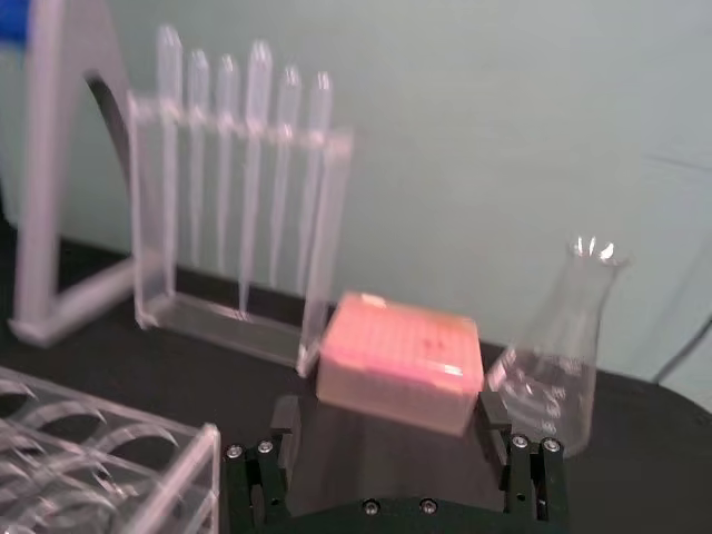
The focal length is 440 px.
Depth reading at the spot at 49,39? In metres, please. 0.293 m.
For this image, determine the depth of the spot at 73,195. In metres, please. 0.845 m.
What's the distance between the spot at 73,195 and the spot at 51,190? In metres, please. 0.627 m.
